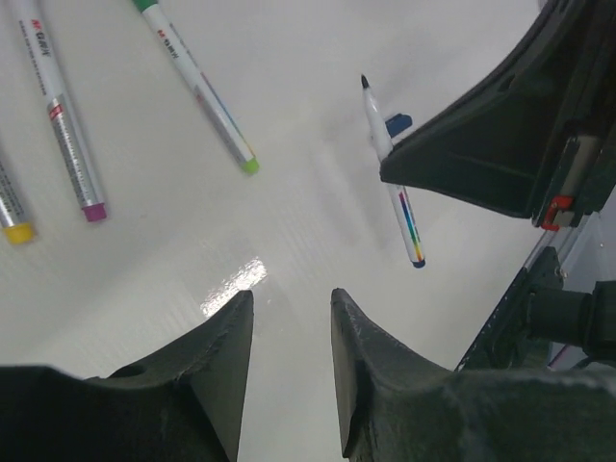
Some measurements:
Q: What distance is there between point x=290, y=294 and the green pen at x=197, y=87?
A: 14.0 cm
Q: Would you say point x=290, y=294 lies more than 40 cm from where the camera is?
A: nope
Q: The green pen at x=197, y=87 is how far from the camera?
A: 20.6 cm
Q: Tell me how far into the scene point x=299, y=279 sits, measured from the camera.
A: 25.9 cm
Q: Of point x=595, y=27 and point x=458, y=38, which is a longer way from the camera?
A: point x=458, y=38
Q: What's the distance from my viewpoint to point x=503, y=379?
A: 3.5 cm
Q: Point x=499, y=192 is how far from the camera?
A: 18.7 cm
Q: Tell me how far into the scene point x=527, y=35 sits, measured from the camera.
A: 16.8 cm
